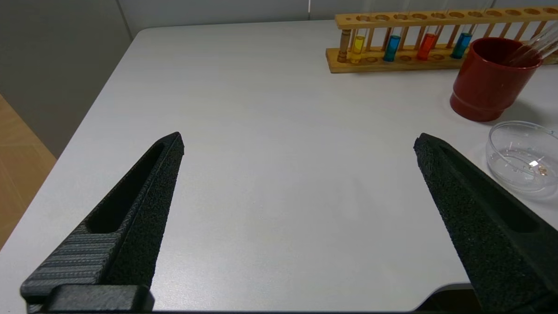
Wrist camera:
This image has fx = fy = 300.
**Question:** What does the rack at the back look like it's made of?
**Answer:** Wood

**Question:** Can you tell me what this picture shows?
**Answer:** A robot gripper's two dark fingers reach over a mostly empty white table, with a rack of colourful tubes, a dark red cup holding thin sticks or rods, and a clear round dish toward the far right.

**Question:** Need the camera-distance difference: the wooden rack at (491,14) minus the dark red cup at (489,78). Use centimetres. Answer in JSON.
**Answer:** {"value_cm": 9.4}

**Question:** How far apart, point to point, are the wooden rack at (491,14) and point (248,103) (centimetres)? Answer in JSON.
**Answer:** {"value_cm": 41.0}

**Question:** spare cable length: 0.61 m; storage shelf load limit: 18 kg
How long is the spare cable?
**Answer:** 0.61 m

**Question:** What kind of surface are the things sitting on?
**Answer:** A smooth white tabletop

**Question:** What distance is there between point (143,220) and point (108,65) (centimetres)? Answer in JSON.
**Answer:** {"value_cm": 79.3}

